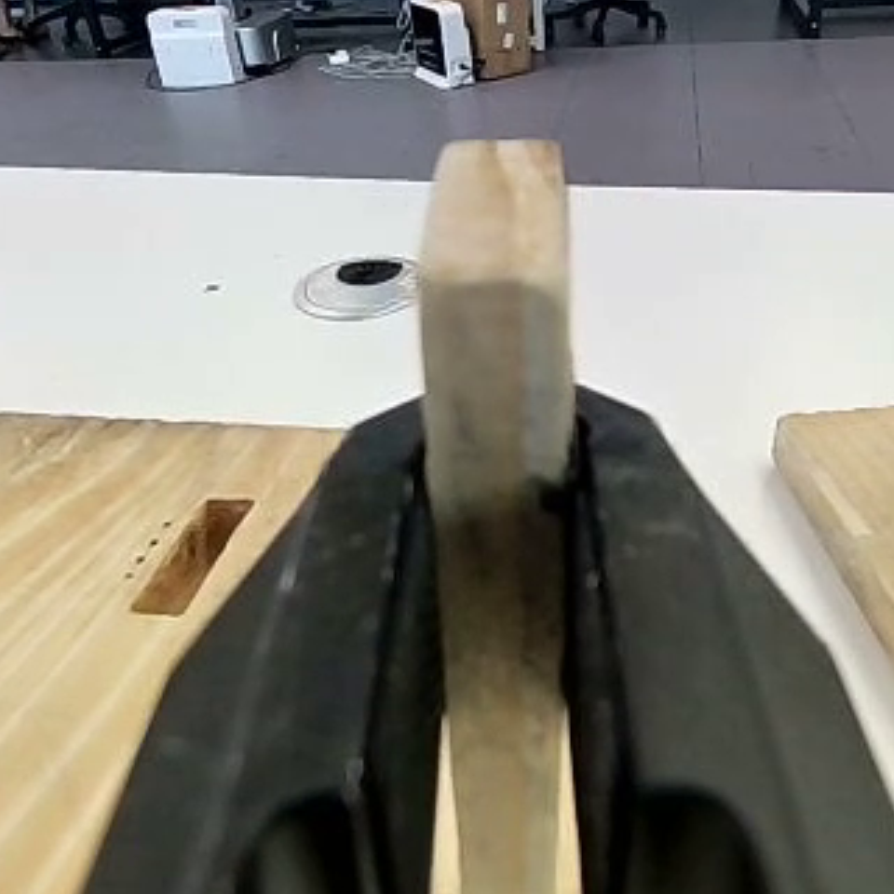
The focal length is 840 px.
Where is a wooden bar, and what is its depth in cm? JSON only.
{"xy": [495, 280], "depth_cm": 6.8}
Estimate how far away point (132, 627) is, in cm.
16.4
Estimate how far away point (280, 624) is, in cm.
6.1
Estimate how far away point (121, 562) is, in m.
0.177
